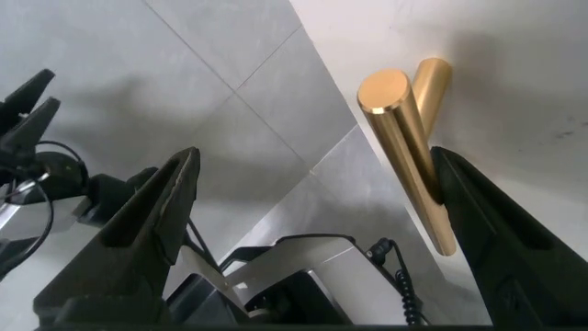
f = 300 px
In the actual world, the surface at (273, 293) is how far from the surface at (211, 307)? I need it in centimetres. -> 19
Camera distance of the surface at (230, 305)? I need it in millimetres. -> 439
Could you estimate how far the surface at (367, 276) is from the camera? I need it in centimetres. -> 55
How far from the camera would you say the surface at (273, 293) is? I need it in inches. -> 23
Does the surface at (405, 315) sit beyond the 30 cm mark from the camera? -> yes
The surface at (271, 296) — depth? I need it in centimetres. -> 59
